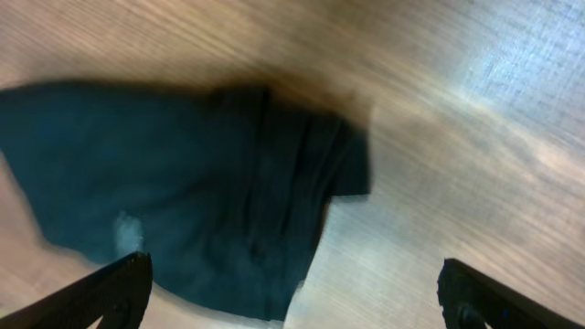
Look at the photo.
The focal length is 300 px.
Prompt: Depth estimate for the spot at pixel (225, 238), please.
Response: 181 mm

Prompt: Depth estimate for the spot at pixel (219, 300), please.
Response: 207 mm

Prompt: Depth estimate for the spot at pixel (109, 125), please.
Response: 177 mm

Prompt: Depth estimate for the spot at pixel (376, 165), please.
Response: 143 mm

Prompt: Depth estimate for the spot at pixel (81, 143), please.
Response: 188 mm

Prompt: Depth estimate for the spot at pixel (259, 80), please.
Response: 145 mm

